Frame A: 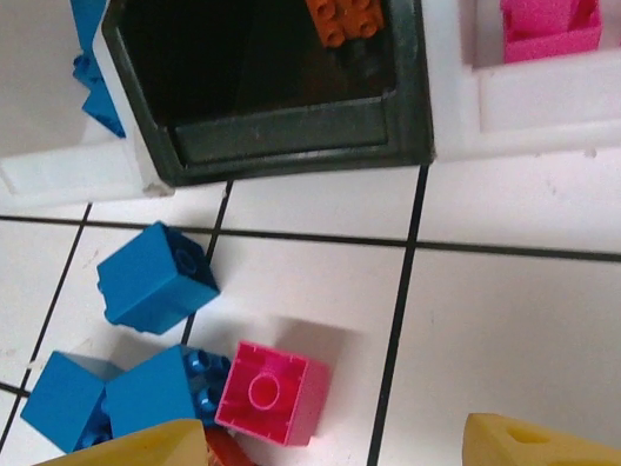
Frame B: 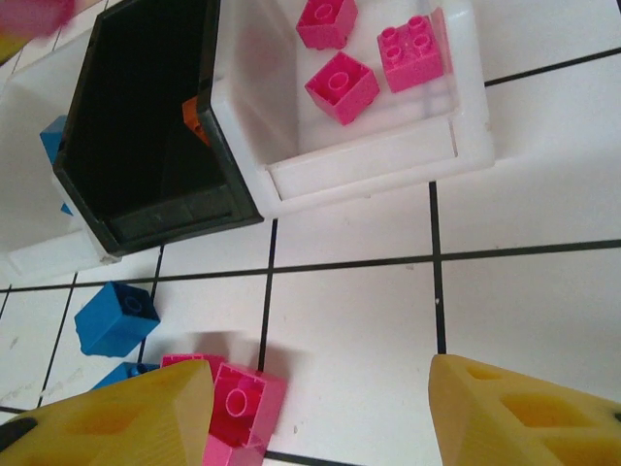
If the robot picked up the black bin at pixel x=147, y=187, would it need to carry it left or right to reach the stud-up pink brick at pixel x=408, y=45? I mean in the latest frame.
right
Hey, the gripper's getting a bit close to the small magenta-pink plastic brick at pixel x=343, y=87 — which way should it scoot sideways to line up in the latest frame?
right
